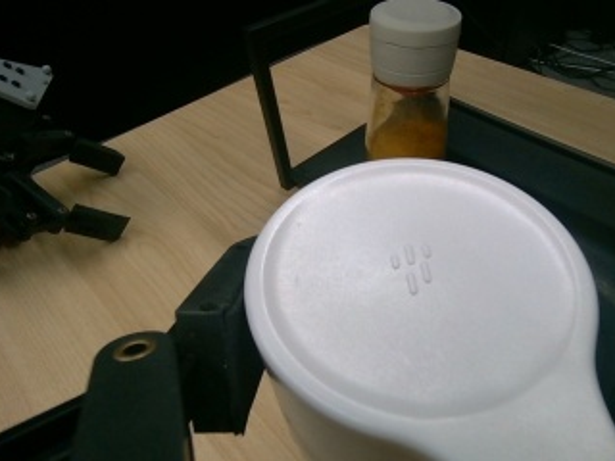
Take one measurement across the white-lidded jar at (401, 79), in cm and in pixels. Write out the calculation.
Real span ≈ 5.0 cm
Endpoints: (371, 78), (448, 81)
Span in pixels = √((448 − 371)² + (81 − 78)²) = 77 px
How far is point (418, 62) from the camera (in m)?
0.25
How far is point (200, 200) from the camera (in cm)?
37.1
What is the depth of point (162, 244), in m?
0.34
